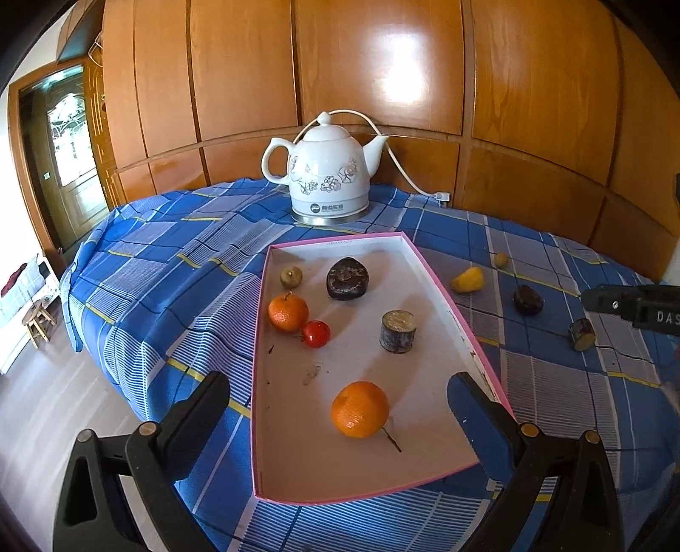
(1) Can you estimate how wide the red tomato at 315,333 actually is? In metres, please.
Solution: 0.03 metres
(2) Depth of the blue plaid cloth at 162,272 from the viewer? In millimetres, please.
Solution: 340 millimetres
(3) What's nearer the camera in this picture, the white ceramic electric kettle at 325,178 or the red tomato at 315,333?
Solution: the red tomato
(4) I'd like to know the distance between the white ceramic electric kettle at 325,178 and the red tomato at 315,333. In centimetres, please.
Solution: 28 centimetres
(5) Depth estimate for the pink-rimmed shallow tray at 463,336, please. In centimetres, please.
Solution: 22 centimetres
